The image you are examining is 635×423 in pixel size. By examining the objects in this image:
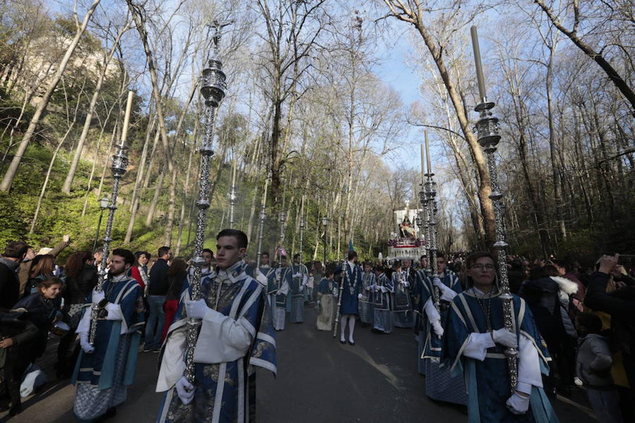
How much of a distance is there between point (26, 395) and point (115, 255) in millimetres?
2418

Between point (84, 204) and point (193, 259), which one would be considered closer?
point (193, 259)

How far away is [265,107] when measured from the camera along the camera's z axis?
21453 mm

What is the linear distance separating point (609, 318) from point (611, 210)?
13310 millimetres

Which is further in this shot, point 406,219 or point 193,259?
point 406,219

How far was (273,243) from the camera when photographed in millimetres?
13125

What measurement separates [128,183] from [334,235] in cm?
2191

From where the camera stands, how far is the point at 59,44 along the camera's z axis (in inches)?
738

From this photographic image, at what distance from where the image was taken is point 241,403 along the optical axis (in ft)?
7.67

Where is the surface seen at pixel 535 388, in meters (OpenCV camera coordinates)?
(1.66, 1.35, 2.40)

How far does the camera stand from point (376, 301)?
9.84m

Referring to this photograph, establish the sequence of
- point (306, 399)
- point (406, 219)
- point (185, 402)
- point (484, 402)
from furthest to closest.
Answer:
1. point (406, 219)
2. point (306, 399)
3. point (484, 402)
4. point (185, 402)

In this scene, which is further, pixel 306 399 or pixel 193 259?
pixel 306 399

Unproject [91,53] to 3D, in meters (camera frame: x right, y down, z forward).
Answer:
(-15.34, -10.72, 21.36)

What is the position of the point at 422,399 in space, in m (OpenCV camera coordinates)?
(1.54, 2.77, 4.64)

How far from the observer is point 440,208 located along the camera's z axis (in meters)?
43.6

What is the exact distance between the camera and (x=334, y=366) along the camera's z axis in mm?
5996

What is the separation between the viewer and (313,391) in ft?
15.6

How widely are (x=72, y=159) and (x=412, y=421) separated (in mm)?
28546

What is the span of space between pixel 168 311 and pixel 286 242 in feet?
78.5

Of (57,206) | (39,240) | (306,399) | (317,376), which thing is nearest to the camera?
(306,399)

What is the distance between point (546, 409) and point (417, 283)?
389 centimetres

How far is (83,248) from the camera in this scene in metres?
16.0
